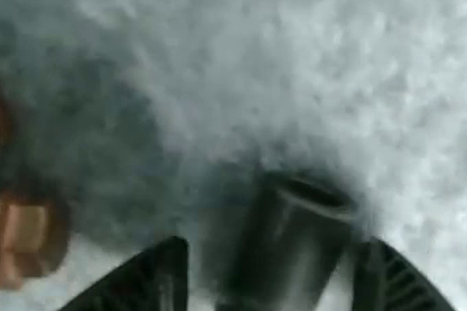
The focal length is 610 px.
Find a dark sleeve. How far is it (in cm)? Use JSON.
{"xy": [281, 227], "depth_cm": 10.7}
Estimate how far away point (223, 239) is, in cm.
11.9
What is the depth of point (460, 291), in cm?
12.1
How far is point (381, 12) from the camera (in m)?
0.11
